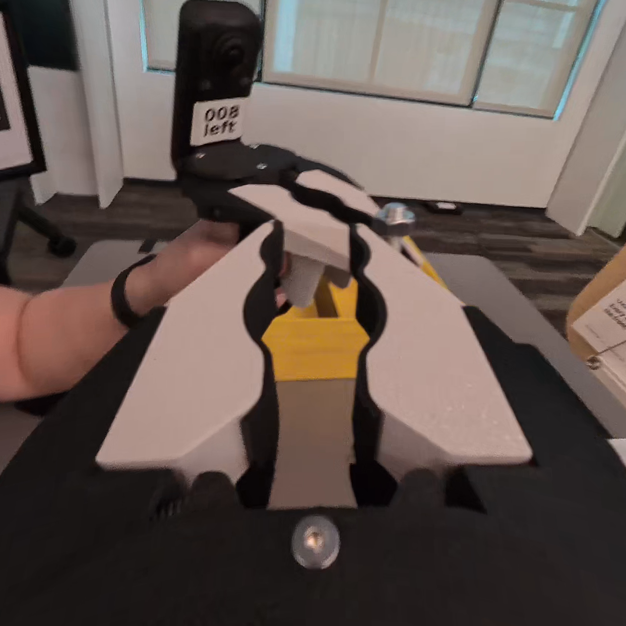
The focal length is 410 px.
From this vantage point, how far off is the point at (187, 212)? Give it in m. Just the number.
2.530
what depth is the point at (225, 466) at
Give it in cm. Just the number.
7.4
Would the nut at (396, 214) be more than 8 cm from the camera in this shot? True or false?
true
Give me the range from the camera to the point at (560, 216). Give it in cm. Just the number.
315.9
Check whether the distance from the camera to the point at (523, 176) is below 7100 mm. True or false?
true
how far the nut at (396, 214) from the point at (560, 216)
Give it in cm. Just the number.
366.5
